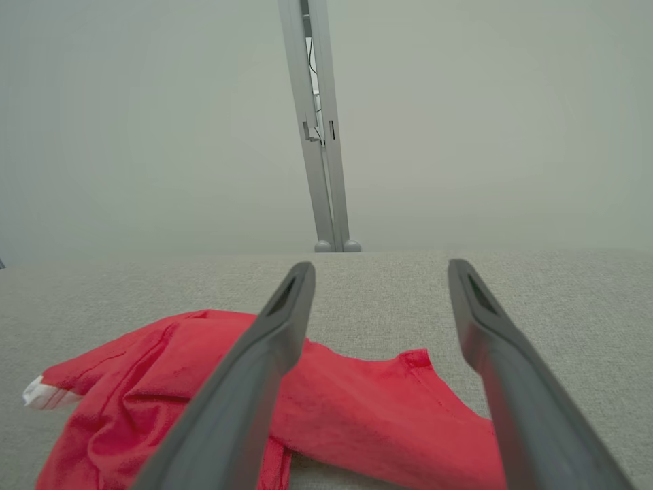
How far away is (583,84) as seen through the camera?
527 millimetres

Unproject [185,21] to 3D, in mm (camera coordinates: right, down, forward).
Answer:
(-253, -405, 631)

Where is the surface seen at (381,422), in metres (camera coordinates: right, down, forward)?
(0.030, 0.097, 0.180)

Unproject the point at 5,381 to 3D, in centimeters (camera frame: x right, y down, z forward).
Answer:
(-28.6, 12.2, 32.4)

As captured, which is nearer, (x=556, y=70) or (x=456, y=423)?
(x=456, y=423)

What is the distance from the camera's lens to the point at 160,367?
191mm

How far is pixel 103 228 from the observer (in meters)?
0.91

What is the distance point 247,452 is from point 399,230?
69.9cm

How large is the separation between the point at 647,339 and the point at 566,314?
66 millimetres

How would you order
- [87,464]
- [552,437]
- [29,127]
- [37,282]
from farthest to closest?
[29,127] → [37,282] → [87,464] → [552,437]

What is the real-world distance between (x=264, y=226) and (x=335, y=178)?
20.6 centimetres

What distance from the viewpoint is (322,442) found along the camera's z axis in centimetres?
18.8

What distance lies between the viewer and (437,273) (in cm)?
38.9

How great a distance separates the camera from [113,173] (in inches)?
32.36

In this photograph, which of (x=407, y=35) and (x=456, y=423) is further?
(x=407, y=35)

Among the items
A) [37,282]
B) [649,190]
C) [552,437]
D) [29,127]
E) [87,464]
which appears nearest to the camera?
[552,437]

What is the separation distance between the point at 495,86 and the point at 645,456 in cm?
57.4

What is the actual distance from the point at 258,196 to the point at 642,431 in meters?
0.72

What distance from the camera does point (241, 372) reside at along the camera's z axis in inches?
2.88

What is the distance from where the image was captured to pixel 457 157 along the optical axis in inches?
24.95

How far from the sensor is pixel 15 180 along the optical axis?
0.90m

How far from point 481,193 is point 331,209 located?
0.32 meters
